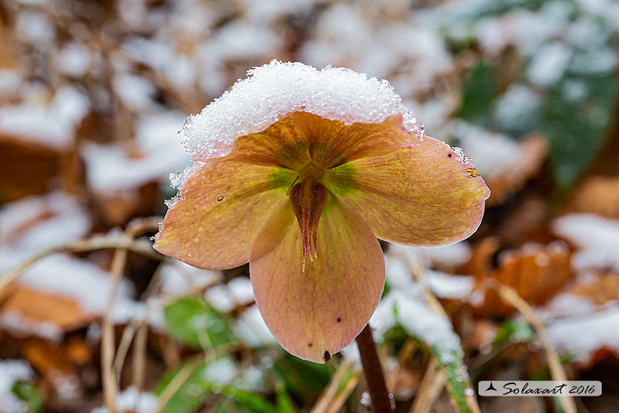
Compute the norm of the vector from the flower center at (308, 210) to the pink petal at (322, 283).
0.014 meters.

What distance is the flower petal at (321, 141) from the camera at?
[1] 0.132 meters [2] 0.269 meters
1

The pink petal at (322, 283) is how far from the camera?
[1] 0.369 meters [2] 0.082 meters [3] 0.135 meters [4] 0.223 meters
3

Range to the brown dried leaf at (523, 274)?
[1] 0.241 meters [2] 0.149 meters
1

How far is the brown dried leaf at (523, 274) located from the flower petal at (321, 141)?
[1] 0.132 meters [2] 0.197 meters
1

